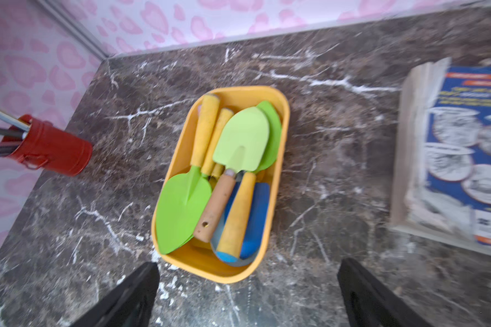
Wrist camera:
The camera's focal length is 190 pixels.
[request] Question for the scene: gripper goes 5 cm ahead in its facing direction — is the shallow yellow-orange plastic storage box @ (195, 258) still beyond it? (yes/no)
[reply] yes
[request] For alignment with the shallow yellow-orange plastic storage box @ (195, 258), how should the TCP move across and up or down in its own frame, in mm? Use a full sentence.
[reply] The in-plane displacement from the gripper axis to the shallow yellow-orange plastic storage box @ (195, 258) amounts to 68 mm left and 124 mm down.
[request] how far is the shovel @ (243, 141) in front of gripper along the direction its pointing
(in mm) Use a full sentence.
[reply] The along-axis distance from the fingertips to the shovel @ (243, 141) works out to 197 mm.
